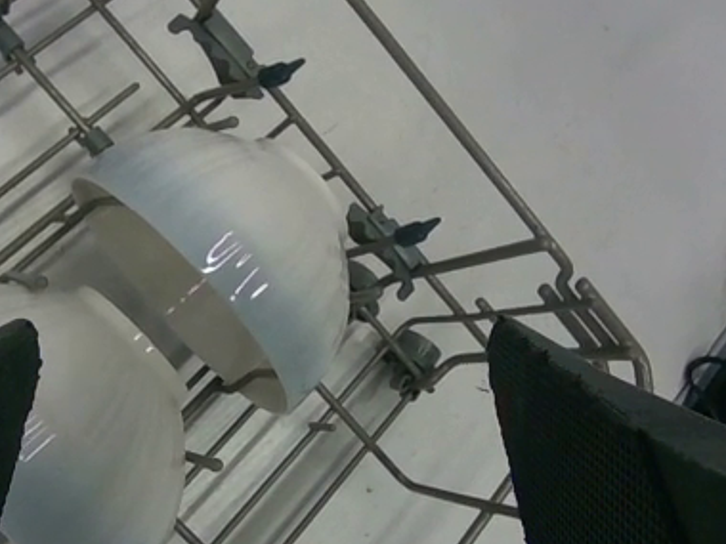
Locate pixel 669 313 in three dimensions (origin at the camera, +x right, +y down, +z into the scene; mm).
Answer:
(200, 26, 510)

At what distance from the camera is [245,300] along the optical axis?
0.222 m

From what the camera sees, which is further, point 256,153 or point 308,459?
point 308,459

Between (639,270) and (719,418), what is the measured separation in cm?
10.9

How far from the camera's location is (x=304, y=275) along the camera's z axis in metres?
0.238

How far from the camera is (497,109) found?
1.529 feet

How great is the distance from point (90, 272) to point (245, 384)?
3.84 inches

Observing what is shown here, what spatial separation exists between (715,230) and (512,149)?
17.9 centimetres

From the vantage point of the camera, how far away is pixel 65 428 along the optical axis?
0.194 metres

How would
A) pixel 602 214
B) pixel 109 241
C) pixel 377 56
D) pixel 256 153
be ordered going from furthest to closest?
pixel 602 214 > pixel 377 56 > pixel 109 241 > pixel 256 153

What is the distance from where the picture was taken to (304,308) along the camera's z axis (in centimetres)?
23.8

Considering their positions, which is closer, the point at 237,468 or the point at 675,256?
the point at 237,468

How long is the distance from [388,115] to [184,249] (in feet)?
0.786

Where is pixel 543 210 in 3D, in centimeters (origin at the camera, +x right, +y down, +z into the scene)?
(11.1, -4.0, 47.1)

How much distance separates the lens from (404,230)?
300 millimetres

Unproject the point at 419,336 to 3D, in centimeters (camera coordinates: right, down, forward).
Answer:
(2.9, 3.2, 39.1)

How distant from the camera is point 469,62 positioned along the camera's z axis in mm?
462

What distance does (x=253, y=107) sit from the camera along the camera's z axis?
390 mm

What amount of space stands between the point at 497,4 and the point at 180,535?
1.195 feet

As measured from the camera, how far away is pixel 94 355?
209 millimetres

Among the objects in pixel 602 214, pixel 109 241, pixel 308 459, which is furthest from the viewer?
pixel 602 214

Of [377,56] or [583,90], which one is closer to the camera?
[377,56]

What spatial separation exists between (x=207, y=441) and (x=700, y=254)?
14.42 inches
